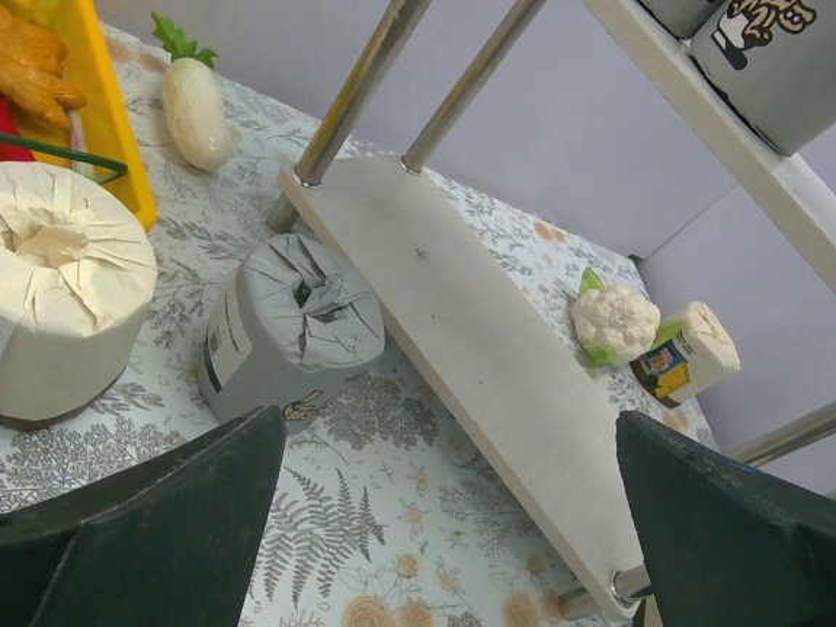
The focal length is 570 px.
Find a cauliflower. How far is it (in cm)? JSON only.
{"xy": [615, 319], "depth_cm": 75.3}
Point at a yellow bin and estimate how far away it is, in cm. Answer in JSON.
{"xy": [76, 25], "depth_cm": 48.1}
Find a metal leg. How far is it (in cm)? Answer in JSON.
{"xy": [396, 28], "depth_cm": 42.0}
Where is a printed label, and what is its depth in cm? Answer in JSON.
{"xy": [227, 345], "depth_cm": 38.3}
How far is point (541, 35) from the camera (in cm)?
70.5
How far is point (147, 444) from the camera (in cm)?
38.1
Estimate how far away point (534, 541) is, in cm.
54.0
